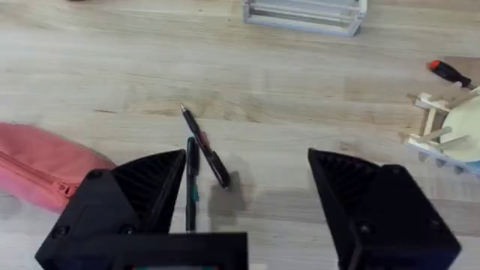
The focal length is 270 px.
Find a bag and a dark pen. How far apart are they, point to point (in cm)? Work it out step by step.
Bag: pixel (47, 163), depth ≈ 32.0 cm
Dark pen: pixel (219, 169), depth ≈ 38.0 cm
Gap in the image plane ≈ 19.6 cm
Depth gap = 38.0 − 32.0 = 6.0 cm
Distance = √(gap in the image plane² + depth gap²) = √(19.6² + 6.0²) = 20.5 cm
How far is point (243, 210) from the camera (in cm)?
37.3
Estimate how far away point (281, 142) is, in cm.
39.8
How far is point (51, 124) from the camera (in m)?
0.410
